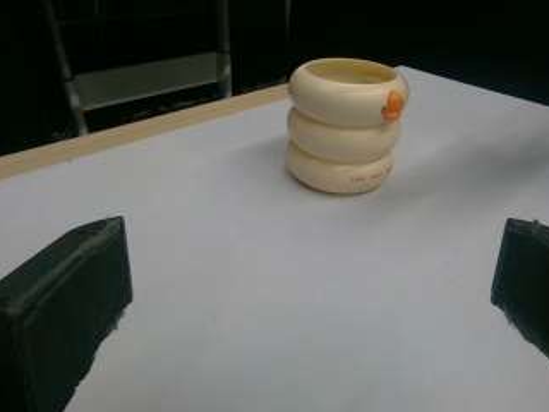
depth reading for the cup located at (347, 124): 11.6 inches.
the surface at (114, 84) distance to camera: 62.8 inches.
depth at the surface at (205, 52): 72.9 inches.
